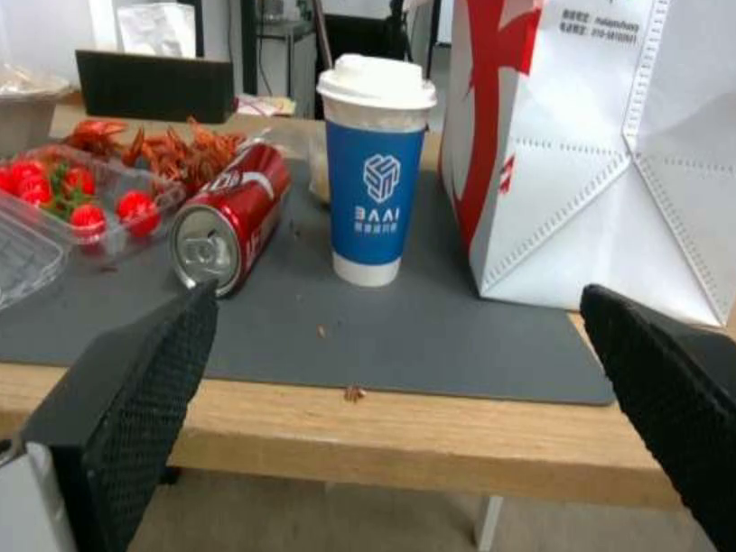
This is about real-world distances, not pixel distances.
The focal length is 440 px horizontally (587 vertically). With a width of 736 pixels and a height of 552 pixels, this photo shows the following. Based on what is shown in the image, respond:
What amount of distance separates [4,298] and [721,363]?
358mm

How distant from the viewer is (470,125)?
38.1cm

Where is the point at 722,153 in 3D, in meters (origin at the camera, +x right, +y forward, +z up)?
(0.247, 0.307, 0.064)

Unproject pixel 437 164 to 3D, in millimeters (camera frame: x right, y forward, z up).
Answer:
(102, 650, 123)

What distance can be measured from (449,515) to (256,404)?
106.8 centimetres

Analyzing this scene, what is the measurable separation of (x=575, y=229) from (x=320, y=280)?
0.643 feet

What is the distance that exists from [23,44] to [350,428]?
893 mm

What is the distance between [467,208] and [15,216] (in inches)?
14.68

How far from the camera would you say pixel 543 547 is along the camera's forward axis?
1.134 metres

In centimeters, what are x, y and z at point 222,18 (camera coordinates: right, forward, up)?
(-44.0, 131.5, 58.5)

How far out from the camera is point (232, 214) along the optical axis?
1.018 ft

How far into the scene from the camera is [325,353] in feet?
0.917

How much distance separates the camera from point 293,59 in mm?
1900

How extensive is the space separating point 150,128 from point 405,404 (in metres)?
0.626

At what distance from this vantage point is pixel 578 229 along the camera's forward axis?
32.6 cm

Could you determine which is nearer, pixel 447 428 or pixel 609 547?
pixel 447 428

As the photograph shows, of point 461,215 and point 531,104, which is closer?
point 531,104

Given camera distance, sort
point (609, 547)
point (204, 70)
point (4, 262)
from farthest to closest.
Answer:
point (609, 547) → point (204, 70) → point (4, 262)

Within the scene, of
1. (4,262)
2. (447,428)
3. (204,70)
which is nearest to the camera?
(447,428)

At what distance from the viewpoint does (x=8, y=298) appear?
0.277m

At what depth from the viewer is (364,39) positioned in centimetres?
278.9

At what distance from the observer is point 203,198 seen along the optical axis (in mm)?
312

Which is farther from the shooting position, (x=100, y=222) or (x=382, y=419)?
(x=100, y=222)
